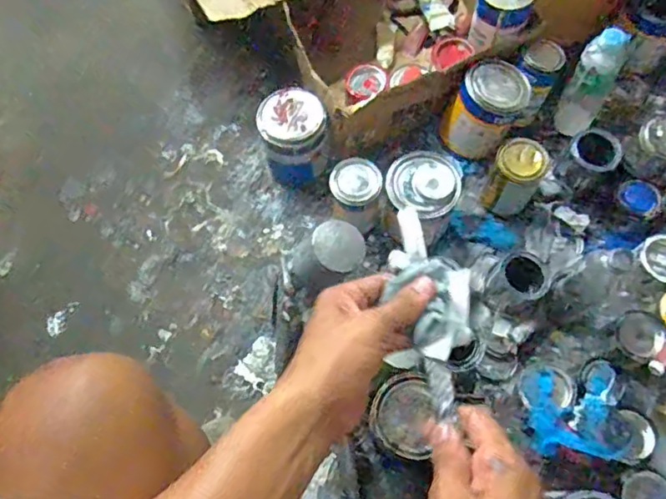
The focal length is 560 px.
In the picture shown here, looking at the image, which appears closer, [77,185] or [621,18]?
[621,18]

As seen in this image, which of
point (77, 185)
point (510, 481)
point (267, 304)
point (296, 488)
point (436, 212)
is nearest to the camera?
point (510, 481)

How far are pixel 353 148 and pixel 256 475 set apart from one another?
0.65 meters

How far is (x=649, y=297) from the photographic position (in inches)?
32.68

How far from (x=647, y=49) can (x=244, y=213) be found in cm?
67.0

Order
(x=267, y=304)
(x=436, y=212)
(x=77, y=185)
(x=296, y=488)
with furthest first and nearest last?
(x=77, y=185), (x=267, y=304), (x=436, y=212), (x=296, y=488)

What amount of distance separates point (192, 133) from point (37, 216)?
29.3 cm

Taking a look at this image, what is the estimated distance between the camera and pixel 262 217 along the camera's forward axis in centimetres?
92.1

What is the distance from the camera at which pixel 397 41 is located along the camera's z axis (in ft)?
3.39

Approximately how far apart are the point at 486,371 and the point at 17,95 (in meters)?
0.93

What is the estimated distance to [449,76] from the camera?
0.87 meters

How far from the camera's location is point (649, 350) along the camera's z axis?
2.515ft

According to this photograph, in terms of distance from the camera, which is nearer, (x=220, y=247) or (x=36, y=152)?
(x=220, y=247)

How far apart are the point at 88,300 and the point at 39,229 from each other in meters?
0.16

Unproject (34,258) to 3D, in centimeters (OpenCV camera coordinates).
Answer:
(-48.3, 1.4, 91.4)

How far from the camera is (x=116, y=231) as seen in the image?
3.031ft

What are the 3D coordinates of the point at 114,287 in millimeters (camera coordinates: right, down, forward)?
(-343, 60, 886)

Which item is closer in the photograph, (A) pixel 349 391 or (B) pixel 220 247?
(A) pixel 349 391

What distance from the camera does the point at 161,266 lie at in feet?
2.95

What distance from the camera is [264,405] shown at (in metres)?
0.37

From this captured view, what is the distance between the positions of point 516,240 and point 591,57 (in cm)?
28.4

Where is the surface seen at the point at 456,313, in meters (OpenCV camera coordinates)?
(0.094, 0.048, 0.428)

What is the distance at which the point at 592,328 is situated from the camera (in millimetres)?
844
